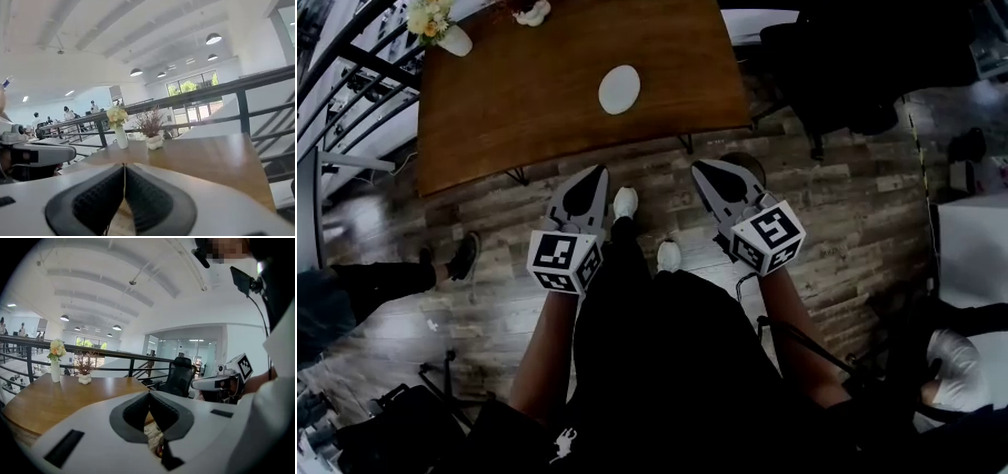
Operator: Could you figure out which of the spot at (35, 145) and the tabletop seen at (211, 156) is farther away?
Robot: The tabletop seen at (211, 156).
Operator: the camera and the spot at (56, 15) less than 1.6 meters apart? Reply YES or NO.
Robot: NO.
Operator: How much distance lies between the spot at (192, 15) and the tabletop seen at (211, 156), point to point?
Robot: Approximately 5.15 meters.
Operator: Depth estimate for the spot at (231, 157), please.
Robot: Approximately 0.49 meters.
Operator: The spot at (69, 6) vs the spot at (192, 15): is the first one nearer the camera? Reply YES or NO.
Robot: YES.
